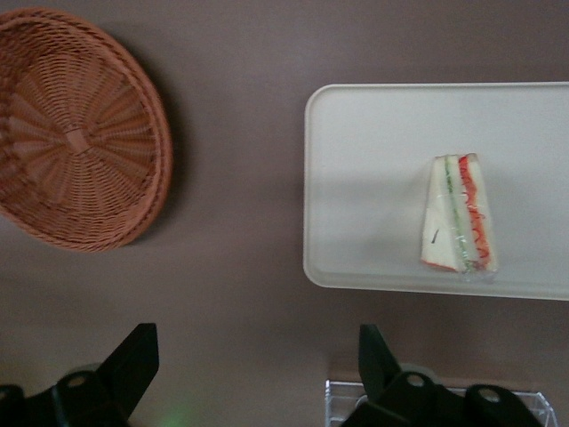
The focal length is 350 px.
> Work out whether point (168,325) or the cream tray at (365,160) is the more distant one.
Point (168,325) is further away.
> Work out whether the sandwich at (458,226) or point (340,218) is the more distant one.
Point (340,218) is further away.
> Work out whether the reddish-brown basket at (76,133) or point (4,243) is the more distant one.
Point (4,243) is further away.
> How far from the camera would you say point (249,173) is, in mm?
Around 459 millimeters.
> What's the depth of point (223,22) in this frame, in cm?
40.7 centimeters.
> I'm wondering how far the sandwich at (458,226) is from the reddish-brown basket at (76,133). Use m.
My estimate is 0.495 meters.
